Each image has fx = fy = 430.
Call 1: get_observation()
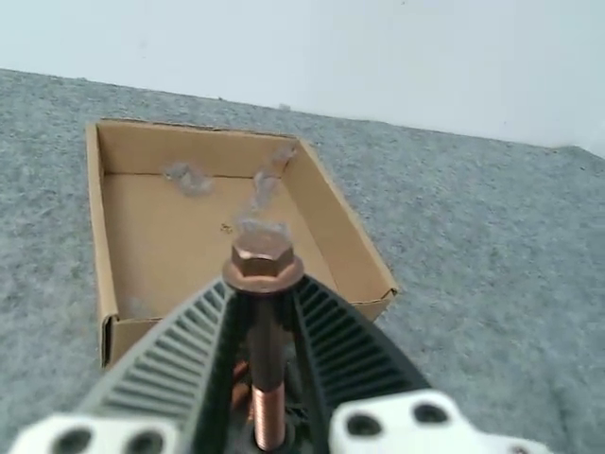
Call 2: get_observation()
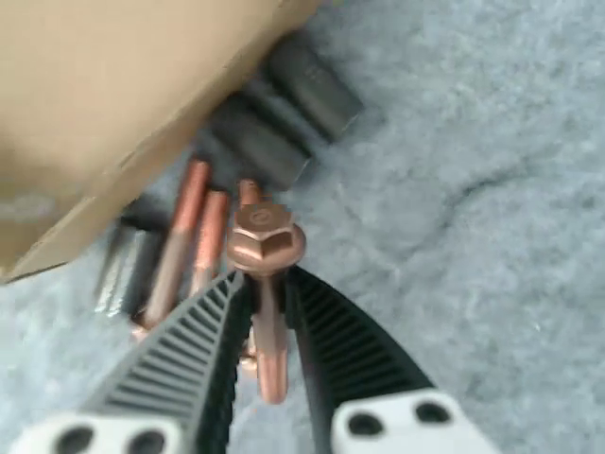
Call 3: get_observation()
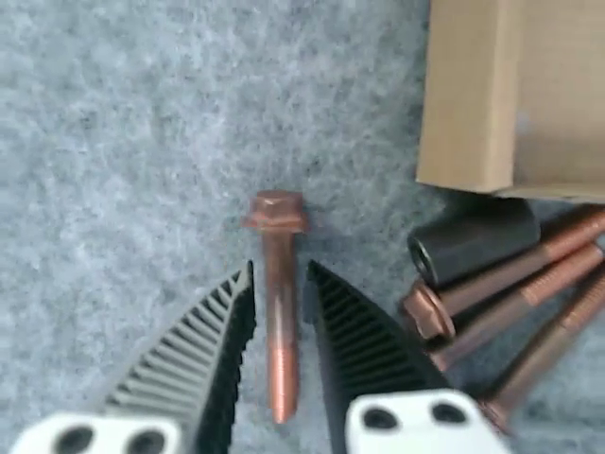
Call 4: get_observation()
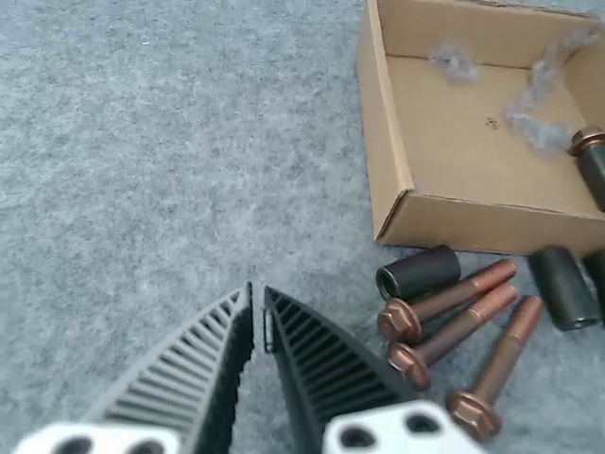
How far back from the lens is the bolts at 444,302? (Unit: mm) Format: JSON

{"answer_mm": 166}

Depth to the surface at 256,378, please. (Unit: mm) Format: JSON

{"answer_mm": 159}

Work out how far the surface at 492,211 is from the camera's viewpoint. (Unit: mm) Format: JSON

{"answer_mm": 166}

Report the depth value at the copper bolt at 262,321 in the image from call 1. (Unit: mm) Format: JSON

{"answer_mm": 116}

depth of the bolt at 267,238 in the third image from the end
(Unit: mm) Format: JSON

{"answer_mm": 106}

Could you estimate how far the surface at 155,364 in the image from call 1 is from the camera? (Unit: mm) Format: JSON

{"answer_mm": 89}

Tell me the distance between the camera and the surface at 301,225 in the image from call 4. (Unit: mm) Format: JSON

{"answer_mm": 195}

